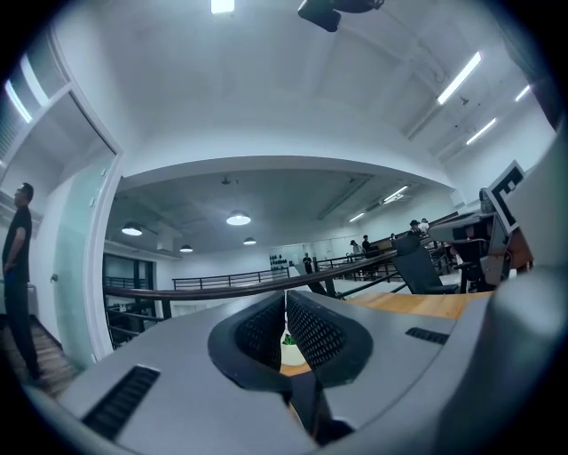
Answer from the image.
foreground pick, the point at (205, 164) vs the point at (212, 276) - the point at (205, 164)
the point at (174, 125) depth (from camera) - 1.2 metres
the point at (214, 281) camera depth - 5.1 metres
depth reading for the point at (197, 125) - 1.2 metres
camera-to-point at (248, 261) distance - 5.6 metres
